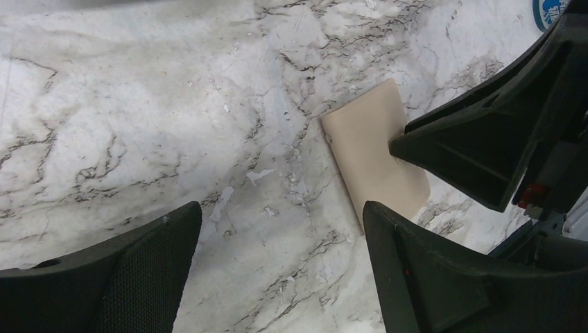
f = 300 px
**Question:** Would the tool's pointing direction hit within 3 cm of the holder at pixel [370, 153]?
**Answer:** No.

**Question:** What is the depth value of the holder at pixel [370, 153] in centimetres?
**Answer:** 22.4 cm.

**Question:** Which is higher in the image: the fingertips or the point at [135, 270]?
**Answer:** The fingertips.

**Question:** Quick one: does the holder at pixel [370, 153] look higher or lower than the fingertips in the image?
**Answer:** Higher.

